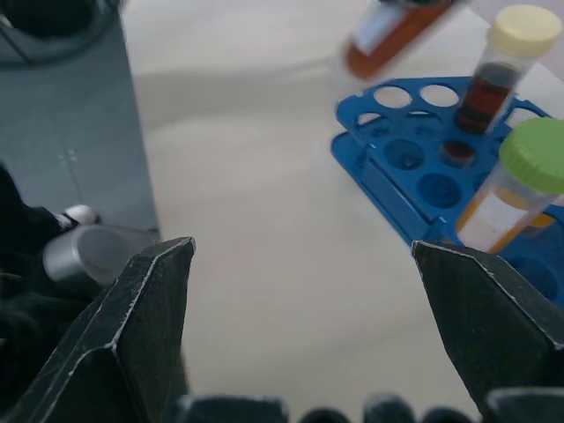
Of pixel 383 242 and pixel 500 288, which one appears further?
pixel 383 242

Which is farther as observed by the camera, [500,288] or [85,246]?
[85,246]

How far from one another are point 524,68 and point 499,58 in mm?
17

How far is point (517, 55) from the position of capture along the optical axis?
192 mm

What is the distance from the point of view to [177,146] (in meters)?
0.309

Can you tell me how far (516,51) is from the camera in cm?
19.1

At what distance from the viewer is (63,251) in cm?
34.9

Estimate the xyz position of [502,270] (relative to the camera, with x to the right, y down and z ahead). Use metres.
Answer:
(0.046, 0.012, 0.070)

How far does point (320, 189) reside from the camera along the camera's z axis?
0.908 feet

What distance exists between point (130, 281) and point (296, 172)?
0.228 metres

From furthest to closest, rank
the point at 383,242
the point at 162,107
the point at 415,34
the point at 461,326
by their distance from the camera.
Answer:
the point at 162,107, the point at 383,242, the point at 415,34, the point at 461,326

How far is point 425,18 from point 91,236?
14.20 inches

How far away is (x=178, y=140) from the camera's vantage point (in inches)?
12.33

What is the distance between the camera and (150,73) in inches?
14.44

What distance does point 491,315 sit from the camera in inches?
2.68

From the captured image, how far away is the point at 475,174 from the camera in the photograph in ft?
0.757

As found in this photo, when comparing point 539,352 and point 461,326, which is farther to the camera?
point 461,326

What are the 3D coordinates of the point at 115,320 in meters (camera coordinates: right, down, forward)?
(-0.028, 0.019, 0.059)

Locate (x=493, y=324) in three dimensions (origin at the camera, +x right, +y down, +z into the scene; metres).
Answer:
(0.042, 0.022, 0.067)

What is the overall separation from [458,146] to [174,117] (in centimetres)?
24.5

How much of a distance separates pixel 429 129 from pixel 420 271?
0.188m

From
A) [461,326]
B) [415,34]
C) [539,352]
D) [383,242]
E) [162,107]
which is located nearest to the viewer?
[539,352]

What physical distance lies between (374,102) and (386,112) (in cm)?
1.3
